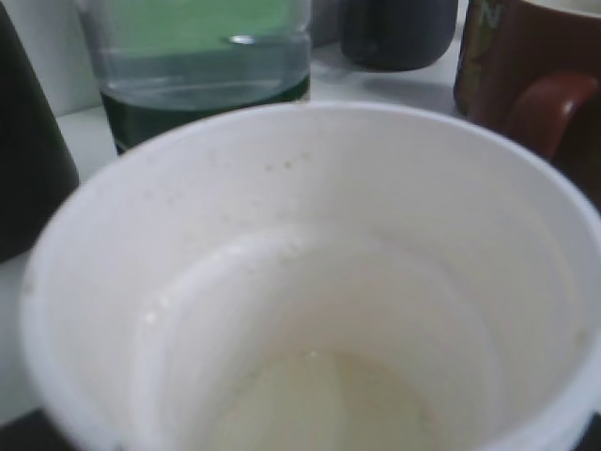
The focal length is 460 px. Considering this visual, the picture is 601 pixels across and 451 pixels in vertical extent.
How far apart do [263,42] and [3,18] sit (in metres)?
0.126

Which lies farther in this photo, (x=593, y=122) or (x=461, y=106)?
(x=461, y=106)

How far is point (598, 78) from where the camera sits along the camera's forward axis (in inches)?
5.68

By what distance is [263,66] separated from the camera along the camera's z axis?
11.2 centimetres

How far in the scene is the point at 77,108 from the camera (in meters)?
0.308

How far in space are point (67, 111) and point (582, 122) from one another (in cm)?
29.0

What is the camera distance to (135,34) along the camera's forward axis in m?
0.106

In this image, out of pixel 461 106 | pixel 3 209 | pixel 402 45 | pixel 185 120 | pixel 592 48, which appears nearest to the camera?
pixel 185 120

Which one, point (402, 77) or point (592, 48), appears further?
point (402, 77)

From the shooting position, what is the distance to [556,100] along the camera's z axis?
139 millimetres

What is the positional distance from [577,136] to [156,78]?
0.441 ft

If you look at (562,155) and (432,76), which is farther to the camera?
(432,76)

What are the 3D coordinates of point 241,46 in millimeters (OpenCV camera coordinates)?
(-14, -38, 107)

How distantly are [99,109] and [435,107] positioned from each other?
0.221 meters

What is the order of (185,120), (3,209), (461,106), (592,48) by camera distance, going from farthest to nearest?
(461,106) → (3,209) → (592,48) → (185,120)

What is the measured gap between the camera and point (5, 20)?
0.176 meters

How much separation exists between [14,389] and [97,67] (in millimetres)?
94

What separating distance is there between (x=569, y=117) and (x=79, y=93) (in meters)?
0.284

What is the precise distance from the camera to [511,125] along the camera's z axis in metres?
0.143

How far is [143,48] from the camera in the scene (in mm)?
106

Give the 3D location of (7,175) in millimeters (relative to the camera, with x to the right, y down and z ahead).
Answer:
(-110, -13, 176)

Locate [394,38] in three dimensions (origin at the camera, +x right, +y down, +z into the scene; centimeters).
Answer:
(6.7, -12.1, 33.0)

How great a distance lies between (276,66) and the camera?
114 millimetres
